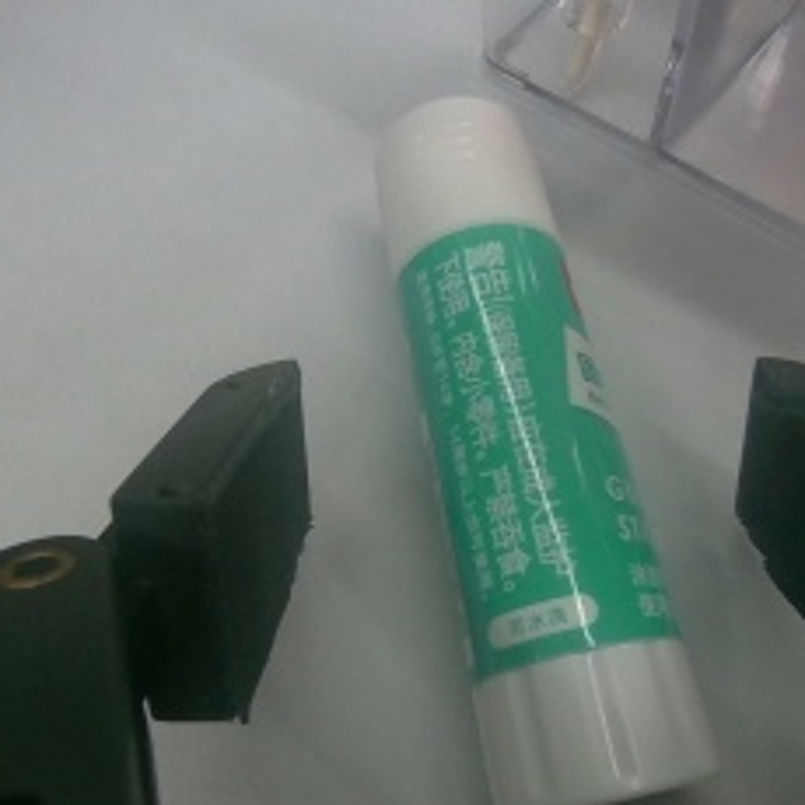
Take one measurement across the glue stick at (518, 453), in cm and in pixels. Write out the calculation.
Actual size ≈ 2.2 cm
Opposite edges: (439, 473), (616, 429)
Size in the image = √((616 - 439)² + (473 - 429)²) = 182 px
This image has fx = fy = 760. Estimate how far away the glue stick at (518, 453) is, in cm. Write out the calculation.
Depth = focal length · actual size / size in the image = 760 · 2.2 / 182 = 9.2 cm
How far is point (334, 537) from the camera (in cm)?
10.9
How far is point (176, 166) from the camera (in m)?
0.143
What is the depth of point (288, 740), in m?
0.097
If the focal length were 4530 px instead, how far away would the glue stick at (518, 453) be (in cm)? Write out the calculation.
Depth = focal length · actual size / size in the image = 4530 · 2.2 / 182 = 54.8 cm
